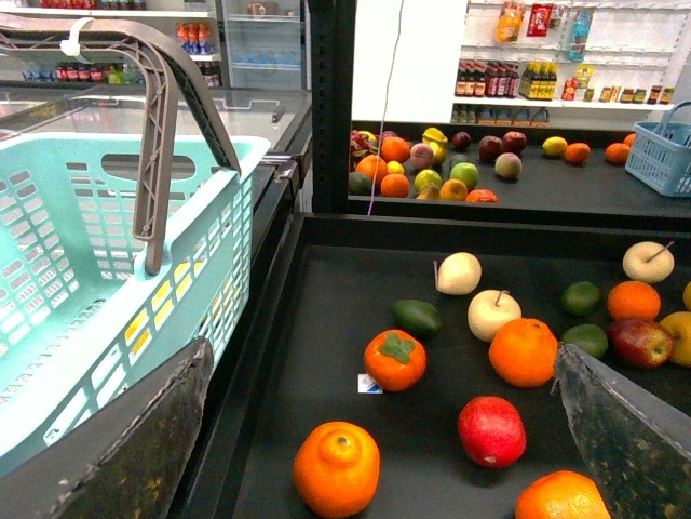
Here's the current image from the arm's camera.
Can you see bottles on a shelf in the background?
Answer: Yes, on the back shelves.
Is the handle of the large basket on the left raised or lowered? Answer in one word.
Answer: Raised
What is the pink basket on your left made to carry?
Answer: The basket is mint green, not pink.
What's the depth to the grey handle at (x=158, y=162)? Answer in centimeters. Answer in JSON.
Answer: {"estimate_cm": 22.9}
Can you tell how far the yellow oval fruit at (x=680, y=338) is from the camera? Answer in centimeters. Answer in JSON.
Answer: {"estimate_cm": 65.1}
